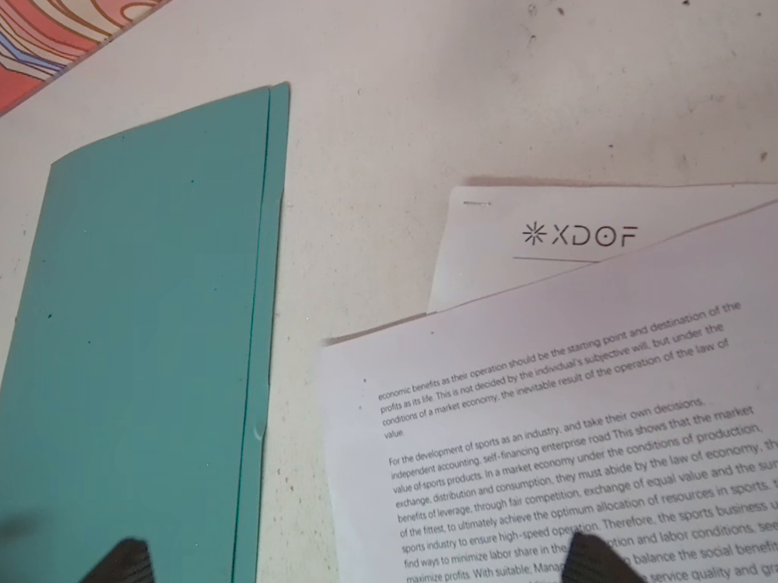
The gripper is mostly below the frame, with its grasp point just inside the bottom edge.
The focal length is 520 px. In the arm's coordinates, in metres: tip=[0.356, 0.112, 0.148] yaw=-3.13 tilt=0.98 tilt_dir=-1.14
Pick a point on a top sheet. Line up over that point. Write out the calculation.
Top sheet: pixel (599, 451)
Where the gripper would land: (522, 529)
Gap right in the picture: about 0.032 m
Gap up in the picture: about 0.027 m
Picture right, in the arm's axes = (cos(yaw), sin(yaw)) = (cos(-3.13), sin(-3.13)) = (-1.000, -0.012)
Picture up, in the arm's axes = (-sin(yaw), cos(yaw)) = (0.012, -1.000)
Move = gap right * picture right + gap up * picture up = 0.032 * (-1.000, -0.012) + 0.027 * (0.012, -1.000) = (-0.032, -0.027) m
Target = tip + move = (0.356, 0.112) + (-0.032, -0.027) = (0.324, 0.085) m
Length of the move = sqrt((-0.032)^2 + (-0.027)^2) = 0.042 m
Lined up before the move (within 0.02 m)? 0.042 >= 0.02, so no
